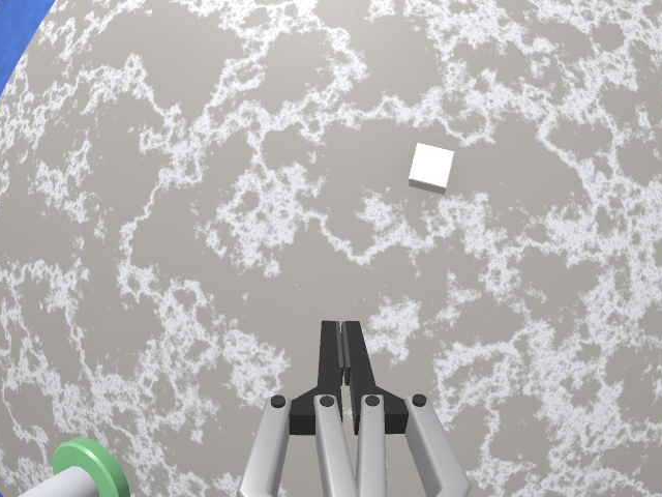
How far from the camera would you say the block @ (430, 169) is? (Unit: centimeters) Roughly is fine.
=> The estimated depth of the block @ (430, 169) from the camera is 26 cm.
Which object has the greater depth, the spot at pixel (224, 328) or the spot at pixel (66, 23)?
=> Seen from the camera, of the spot at pixel (224, 328) and the spot at pixel (66, 23) the further one is the spot at pixel (66, 23).
Find the distance between the spot at pixel (423, 94) and the camera. (Unit: centimeters) Roughly is fine.
=> The spot at pixel (423, 94) has a depth from the camera of 28 cm.
Along the viewing direction, how far away is the spot at pixel (23, 200)? (Unit: centimeters) Roughly is fine.
=> The distance from the camera to the spot at pixel (23, 200) is 36 cm.
Determine whether the spot at pixel (266, 344) is located at a distance greater than 20 cm from the camera.
=> yes
How far do you reckon the spot at pixel (23, 200) is from the block @ (430, 169)? (Unit: centimeters) Roughly is fine.
=> The straight-line distance between the spot at pixel (23, 200) and the block @ (430, 169) is 40 cm.
Looking at this photo, what's the depth of the spot at pixel (630, 405)? (Unit: centimeters) Roughly is fine.
=> The distance from the camera to the spot at pixel (630, 405) is 24 cm.
What distance separates the spot at pixel (66, 23) from the spot at pixel (423, 94)? (Unit: centimeters) Roughly is fine.
=> Straight-line distance, the spot at pixel (66, 23) to the spot at pixel (423, 94): 40 cm.
